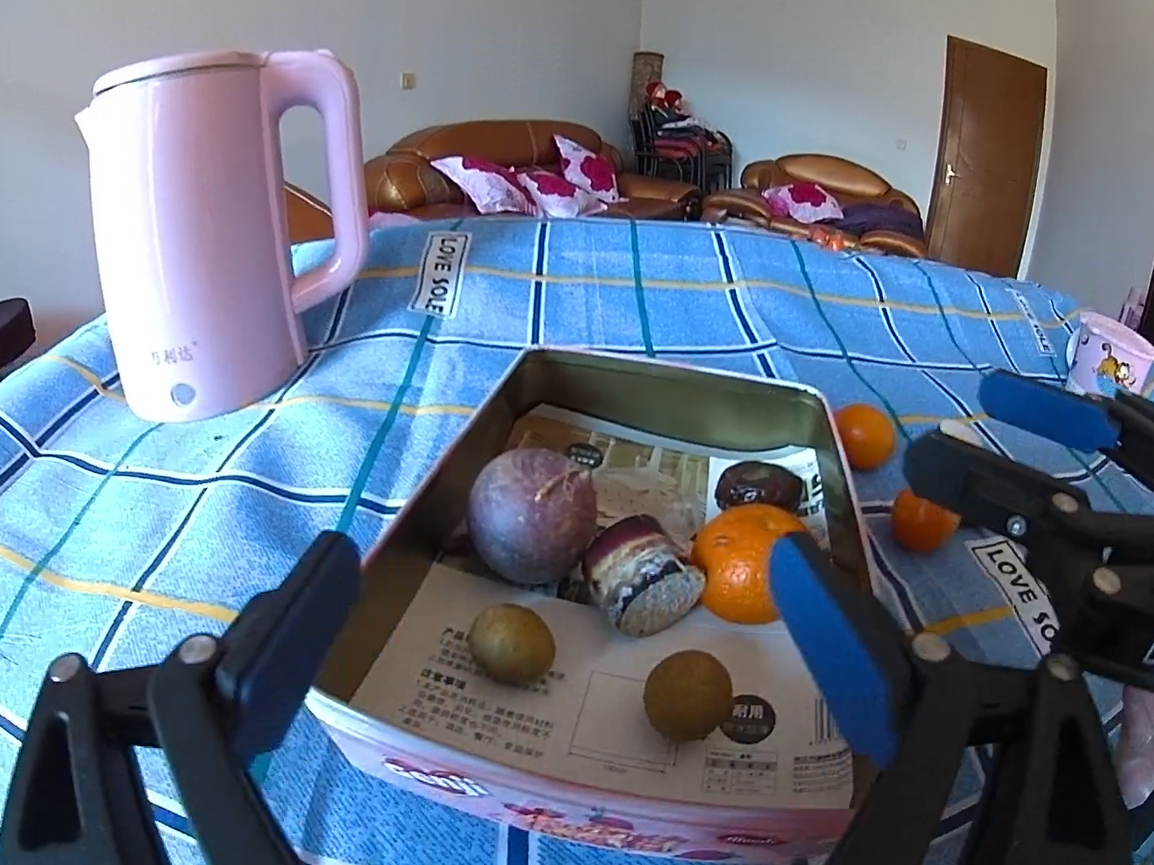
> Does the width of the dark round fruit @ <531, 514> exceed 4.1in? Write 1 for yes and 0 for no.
0
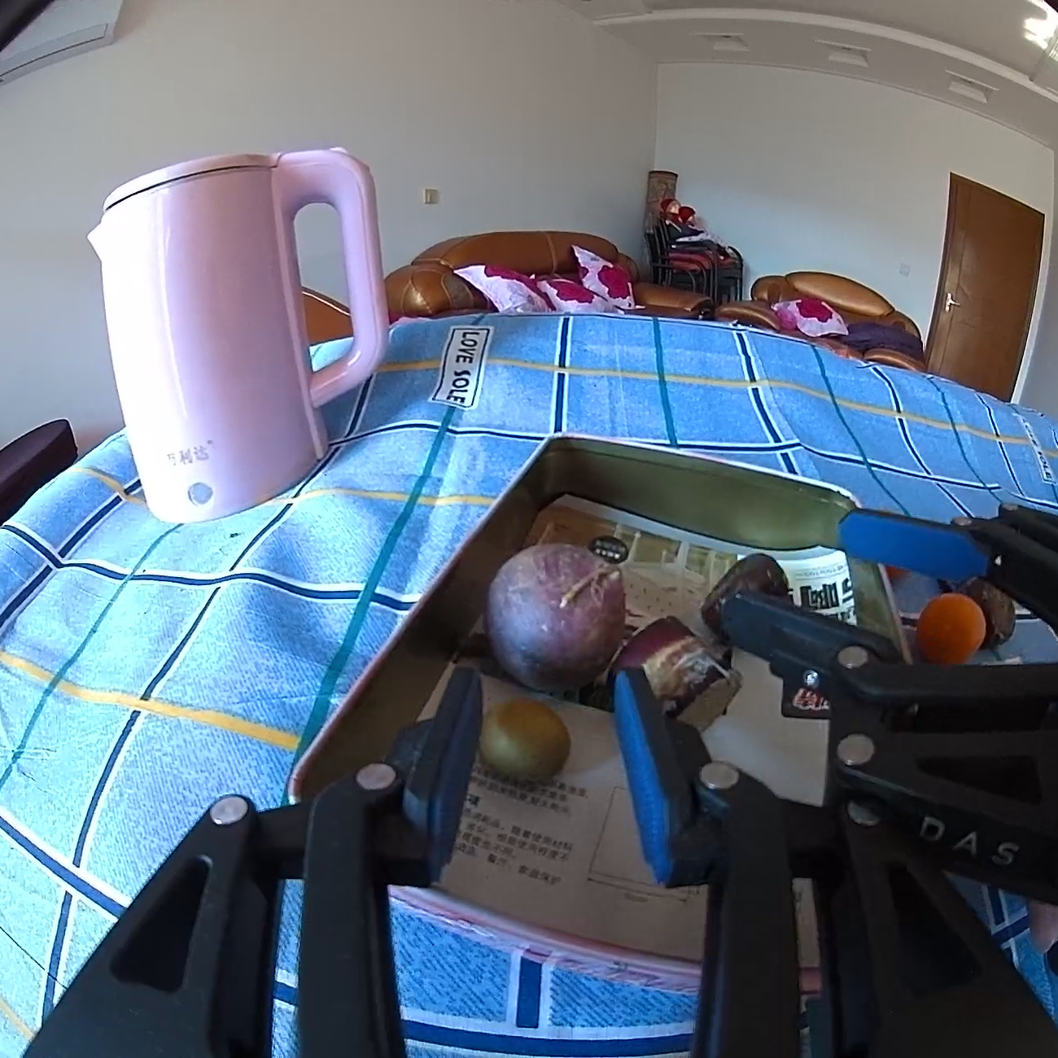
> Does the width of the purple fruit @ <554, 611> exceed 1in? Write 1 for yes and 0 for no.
1
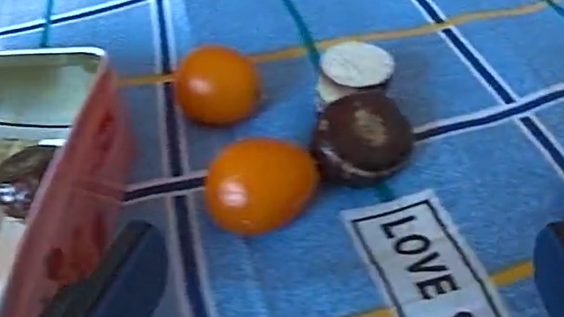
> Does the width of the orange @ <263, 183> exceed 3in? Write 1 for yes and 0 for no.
0
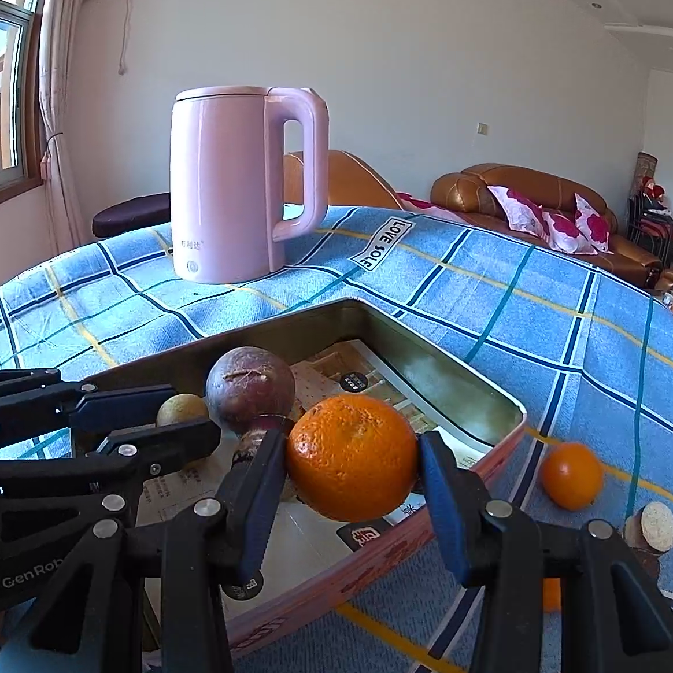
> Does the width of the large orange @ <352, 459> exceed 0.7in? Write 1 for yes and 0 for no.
1
